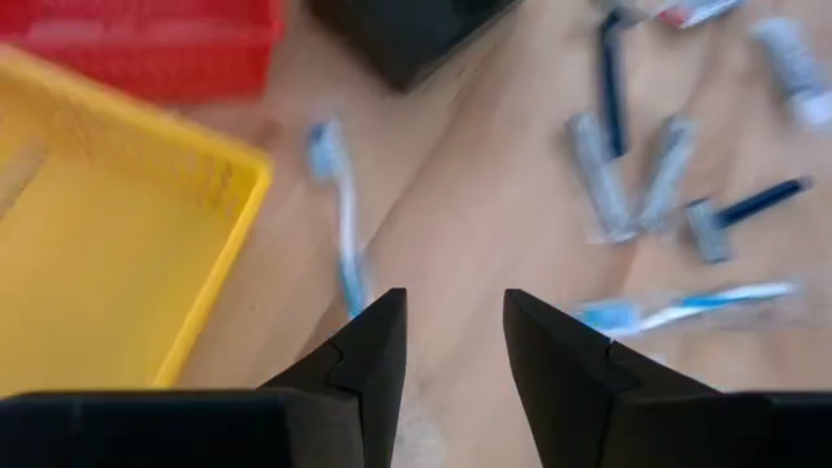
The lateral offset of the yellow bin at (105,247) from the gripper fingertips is 15.0 cm left.
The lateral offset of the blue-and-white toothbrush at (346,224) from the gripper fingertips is 4.8 cm left.
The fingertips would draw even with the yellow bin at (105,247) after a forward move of 7.6 cm.
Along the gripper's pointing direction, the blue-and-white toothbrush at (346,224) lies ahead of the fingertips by 10.9 cm.
